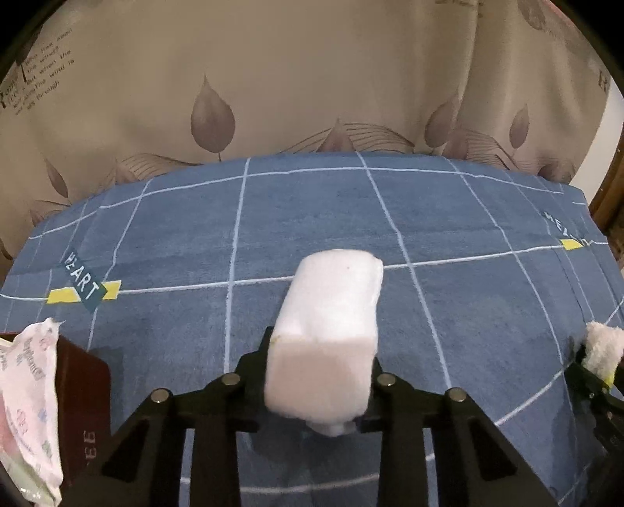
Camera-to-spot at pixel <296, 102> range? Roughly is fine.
21 cm
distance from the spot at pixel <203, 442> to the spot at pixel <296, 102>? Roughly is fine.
27 cm
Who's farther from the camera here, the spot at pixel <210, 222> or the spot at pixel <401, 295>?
The spot at pixel <210, 222>
